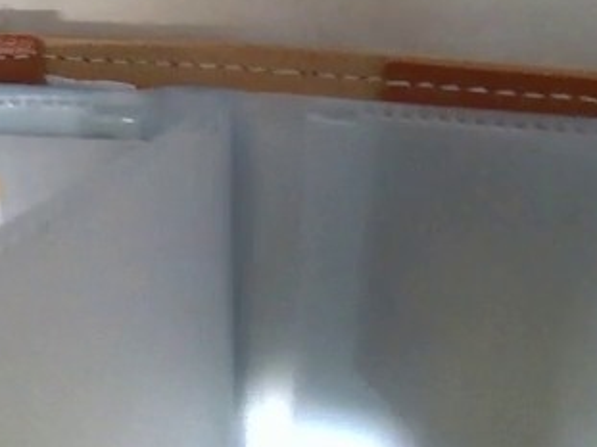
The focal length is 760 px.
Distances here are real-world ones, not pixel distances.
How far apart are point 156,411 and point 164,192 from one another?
24mm

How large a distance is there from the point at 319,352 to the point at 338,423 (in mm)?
12

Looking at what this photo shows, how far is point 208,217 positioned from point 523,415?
5.6cm

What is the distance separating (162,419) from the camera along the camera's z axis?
85 mm

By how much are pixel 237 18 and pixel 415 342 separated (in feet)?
0.169

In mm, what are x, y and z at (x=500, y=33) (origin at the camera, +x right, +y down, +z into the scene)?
(25, -23, 96)

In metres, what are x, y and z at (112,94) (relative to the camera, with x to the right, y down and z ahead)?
(-0.025, -0.017, 0.098)

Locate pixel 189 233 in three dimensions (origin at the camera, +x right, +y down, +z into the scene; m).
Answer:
(-0.013, 0.001, 0.090)

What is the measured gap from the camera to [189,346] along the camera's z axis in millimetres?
92

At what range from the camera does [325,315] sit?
0.109 m

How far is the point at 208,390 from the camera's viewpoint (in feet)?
0.327

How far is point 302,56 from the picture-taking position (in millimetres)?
98

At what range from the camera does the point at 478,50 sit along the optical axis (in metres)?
0.097

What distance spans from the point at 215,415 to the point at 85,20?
5.6 centimetres

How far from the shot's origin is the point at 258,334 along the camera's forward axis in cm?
11.0

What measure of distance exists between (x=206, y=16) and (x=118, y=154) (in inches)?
0.84

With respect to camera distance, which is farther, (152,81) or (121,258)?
(152,81)

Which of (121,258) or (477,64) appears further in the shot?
(477,64)

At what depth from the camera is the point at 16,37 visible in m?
0.098

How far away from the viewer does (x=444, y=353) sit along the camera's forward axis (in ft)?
0.362
